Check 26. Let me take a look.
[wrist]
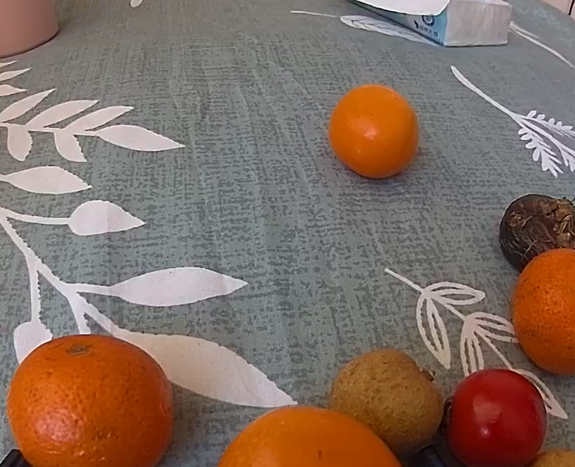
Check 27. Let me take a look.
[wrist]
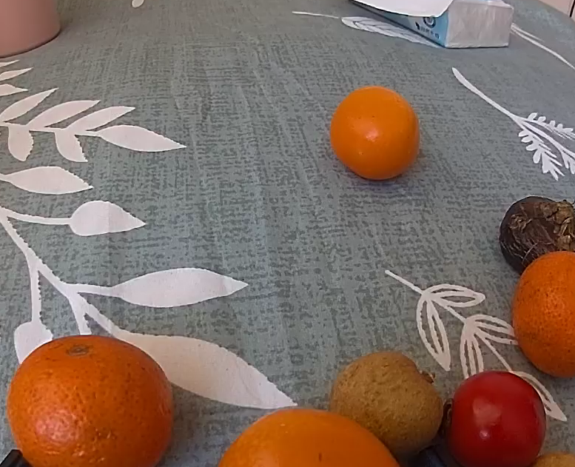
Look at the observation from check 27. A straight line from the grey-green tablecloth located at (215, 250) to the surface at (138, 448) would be 8.1 cm long.
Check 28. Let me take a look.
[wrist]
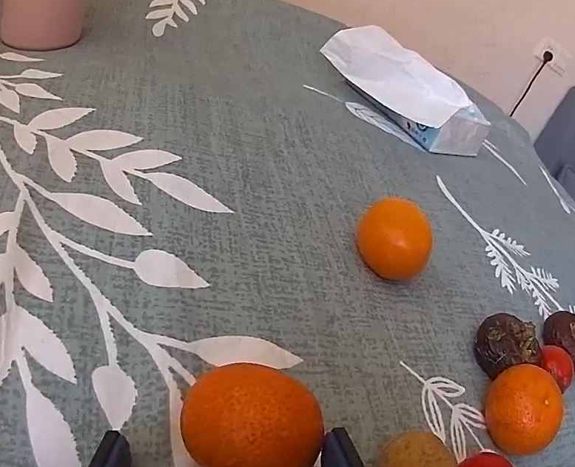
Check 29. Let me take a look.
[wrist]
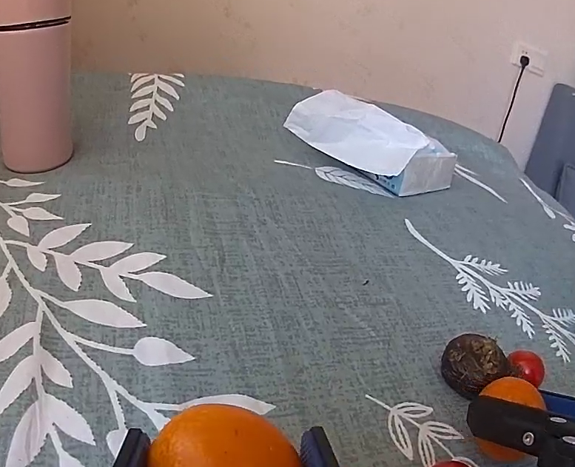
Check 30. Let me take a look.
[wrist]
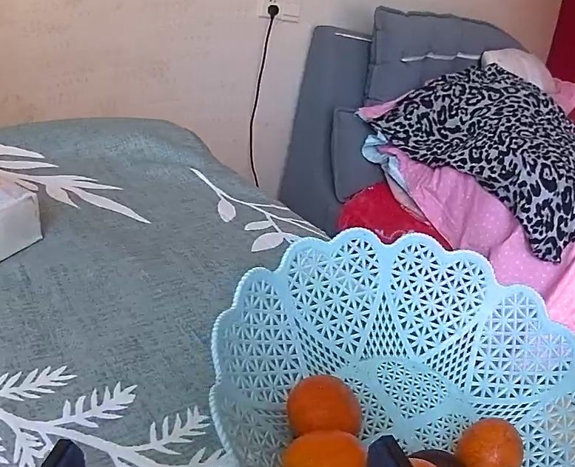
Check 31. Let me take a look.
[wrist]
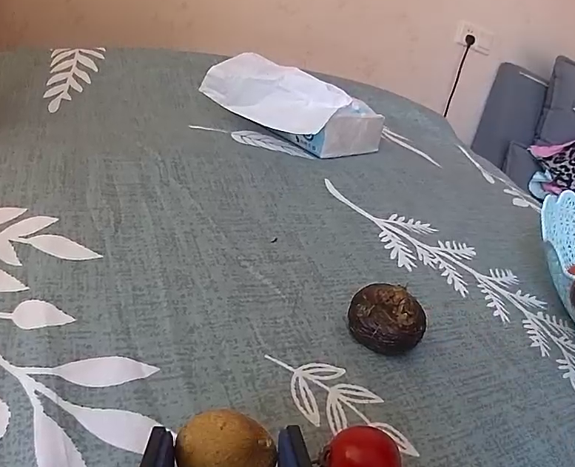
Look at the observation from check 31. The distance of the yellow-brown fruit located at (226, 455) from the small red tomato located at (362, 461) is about 5.7 cm.
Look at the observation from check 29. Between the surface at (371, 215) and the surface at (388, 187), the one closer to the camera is the surface at (371, 215).
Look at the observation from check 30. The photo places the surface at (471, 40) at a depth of 179.7 cm.
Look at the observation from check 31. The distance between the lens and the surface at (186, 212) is 27.8 cm.
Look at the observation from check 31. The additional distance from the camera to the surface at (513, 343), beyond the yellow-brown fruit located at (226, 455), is 15.0 cm.
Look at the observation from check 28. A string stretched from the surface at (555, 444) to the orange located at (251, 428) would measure 18.3 cm.
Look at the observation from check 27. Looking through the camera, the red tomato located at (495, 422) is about 9.6 cm away.
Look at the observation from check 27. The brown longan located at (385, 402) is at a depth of 9.8 cm.
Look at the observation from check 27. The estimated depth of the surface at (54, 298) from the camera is 13.3 cm.
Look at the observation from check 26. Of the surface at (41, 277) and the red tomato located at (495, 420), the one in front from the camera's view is the red tomato located at (495, 420).
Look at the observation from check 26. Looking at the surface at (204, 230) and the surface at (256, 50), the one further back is the surface at (256, 50).
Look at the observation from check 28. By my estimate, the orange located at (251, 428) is 10.2 cm from the camera.
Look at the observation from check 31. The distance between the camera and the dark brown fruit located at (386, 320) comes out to 21.2 cm.
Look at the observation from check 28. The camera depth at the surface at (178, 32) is 37.2 cm.
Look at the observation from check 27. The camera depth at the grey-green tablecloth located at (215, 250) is 15.3 cm.
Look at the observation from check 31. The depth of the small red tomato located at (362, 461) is 13.8 cm.
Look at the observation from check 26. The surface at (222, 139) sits 20.2 cm from the camera.
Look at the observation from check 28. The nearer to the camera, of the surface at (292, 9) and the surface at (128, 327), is the surface at (128, 327).
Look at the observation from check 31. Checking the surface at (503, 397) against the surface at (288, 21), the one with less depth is the surface at (503, 397).
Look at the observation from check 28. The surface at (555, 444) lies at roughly 19.0 cm from the camera.
